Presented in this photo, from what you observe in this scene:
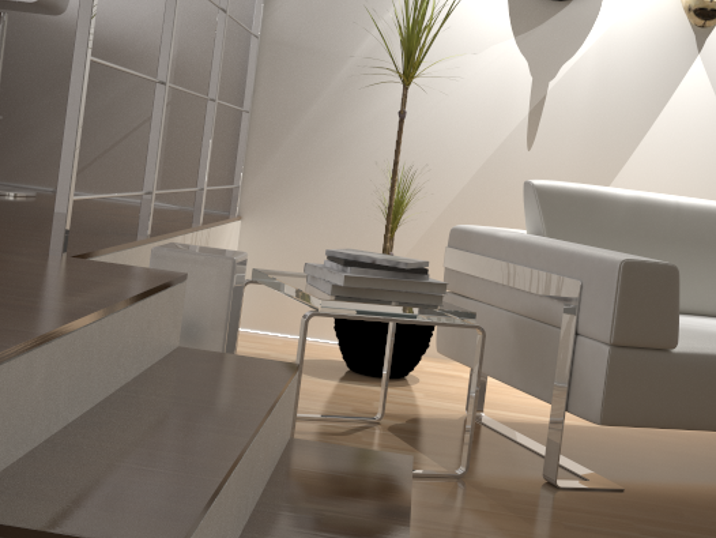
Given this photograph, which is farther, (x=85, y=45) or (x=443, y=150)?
(x=443, y=150)

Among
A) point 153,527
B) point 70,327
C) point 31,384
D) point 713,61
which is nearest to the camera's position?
point 153,527

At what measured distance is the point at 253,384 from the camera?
215 centimetres

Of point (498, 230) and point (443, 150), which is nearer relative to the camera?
point (498, 230)

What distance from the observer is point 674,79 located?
4.59 metres

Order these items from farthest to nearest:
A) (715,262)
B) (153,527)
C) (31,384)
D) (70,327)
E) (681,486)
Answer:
(715,262) > (681,486) > (70,327) > (31,384) > (153,527)

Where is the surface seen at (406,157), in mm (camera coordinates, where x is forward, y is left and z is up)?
(4667, -188, 440)

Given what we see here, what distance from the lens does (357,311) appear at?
2.76m

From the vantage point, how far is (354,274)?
9.34 feet

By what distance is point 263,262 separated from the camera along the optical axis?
186 inches

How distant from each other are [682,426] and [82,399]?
64.6 inches

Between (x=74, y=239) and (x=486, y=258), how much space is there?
1.15 metres

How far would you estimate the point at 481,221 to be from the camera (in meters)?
4.67

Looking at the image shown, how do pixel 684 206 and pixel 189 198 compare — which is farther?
pixel 189 198

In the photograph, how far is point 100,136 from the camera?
473cm

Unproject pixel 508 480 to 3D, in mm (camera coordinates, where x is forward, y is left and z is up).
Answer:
(2966, -363, -508)

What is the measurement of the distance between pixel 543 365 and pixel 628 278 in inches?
14.8

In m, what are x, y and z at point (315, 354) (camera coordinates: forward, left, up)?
(4.42, 0.16, -0.31)

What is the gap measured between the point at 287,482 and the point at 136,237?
46.9 inches

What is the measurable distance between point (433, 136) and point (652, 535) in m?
2.30

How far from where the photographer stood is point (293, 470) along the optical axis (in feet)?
7.20

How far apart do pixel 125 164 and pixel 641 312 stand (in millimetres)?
2555

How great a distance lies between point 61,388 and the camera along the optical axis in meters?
1.63
